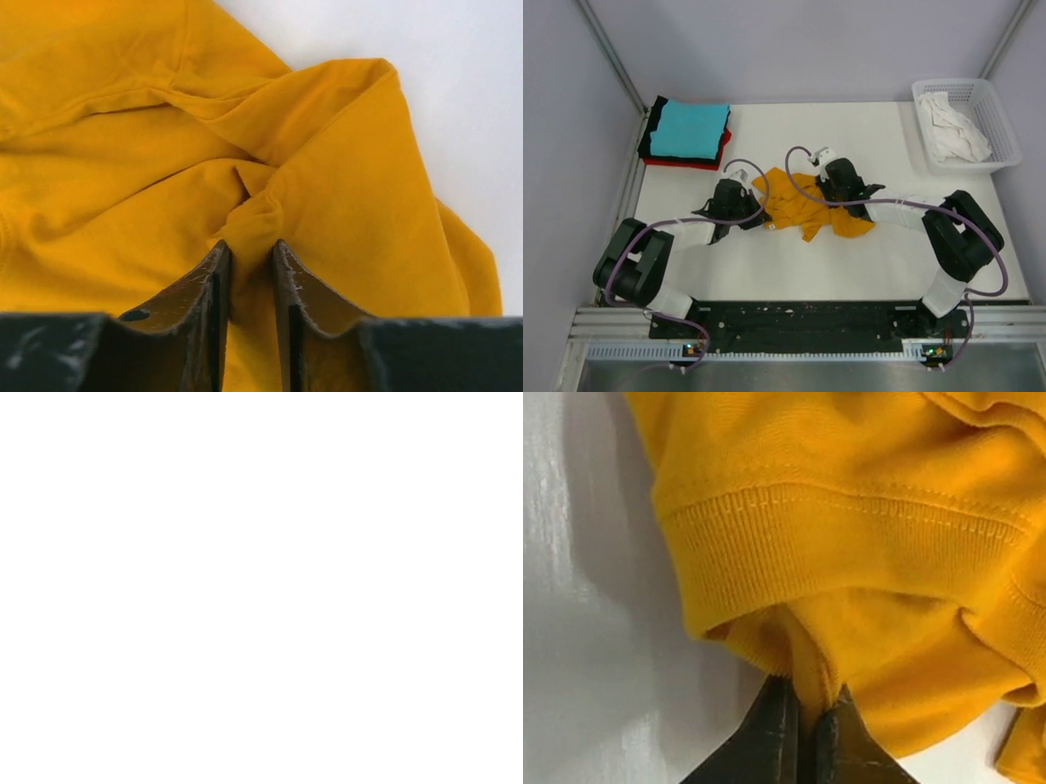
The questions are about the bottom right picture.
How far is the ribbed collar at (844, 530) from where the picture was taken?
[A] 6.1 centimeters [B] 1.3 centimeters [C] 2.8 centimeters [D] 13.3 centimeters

D

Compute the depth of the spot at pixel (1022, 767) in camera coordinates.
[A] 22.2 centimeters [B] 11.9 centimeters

A

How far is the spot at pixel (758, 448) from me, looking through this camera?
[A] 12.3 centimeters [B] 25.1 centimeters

A

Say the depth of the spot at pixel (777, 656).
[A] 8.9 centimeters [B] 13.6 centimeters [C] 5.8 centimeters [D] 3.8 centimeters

B

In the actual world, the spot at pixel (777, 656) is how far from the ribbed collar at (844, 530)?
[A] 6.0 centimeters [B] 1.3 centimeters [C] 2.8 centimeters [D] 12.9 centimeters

C

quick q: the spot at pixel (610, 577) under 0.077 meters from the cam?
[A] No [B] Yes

A

